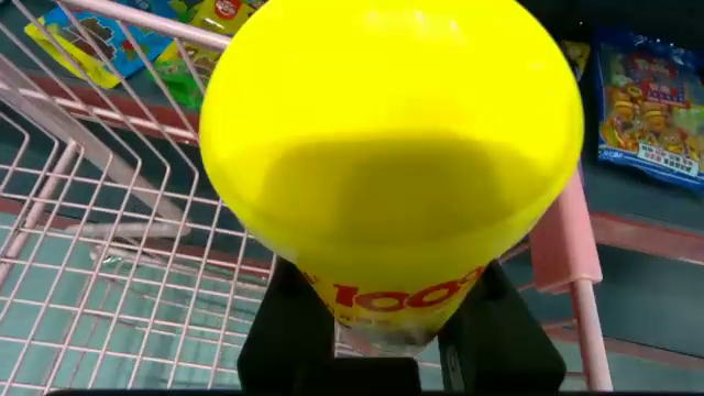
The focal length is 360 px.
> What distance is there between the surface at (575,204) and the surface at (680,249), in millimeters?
417 millimeters
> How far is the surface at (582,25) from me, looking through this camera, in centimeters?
52.3 centimeters
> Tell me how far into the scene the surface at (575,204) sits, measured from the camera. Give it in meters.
0.165 meters
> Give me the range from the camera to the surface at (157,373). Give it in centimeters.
76.7 centimeters
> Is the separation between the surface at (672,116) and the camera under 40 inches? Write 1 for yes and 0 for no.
1
